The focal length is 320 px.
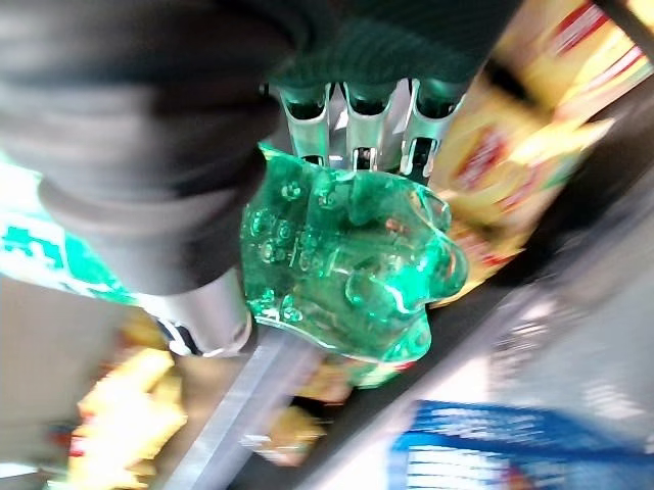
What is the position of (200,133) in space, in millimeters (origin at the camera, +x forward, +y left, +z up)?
(49, 17, 19)

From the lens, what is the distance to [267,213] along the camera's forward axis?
0.392 feet

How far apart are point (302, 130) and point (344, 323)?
8.4 centimetres

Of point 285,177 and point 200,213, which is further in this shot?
point 285,177

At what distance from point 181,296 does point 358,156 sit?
0.115m

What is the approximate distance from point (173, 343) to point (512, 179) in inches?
16.45

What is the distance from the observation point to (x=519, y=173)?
376mm

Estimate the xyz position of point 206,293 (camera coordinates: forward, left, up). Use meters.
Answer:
(0.076, 0.025, -0.008)

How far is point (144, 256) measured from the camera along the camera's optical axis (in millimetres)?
62

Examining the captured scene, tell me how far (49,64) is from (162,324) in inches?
2.40

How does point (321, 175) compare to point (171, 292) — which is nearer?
point (171, 292)

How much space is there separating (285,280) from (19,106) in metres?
0.087

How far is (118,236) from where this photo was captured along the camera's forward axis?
0.188ft

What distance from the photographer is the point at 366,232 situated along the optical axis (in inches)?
4.63

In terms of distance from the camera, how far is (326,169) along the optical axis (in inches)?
4.95

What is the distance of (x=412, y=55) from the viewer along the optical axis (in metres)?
0.074

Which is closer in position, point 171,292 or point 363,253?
point 171,292

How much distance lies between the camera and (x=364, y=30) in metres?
0.062

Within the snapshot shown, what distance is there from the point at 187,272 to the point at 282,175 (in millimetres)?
66

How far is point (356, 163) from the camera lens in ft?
0.530

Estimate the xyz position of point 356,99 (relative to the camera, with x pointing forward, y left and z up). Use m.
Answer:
(0.130, -0.018, 0.065)
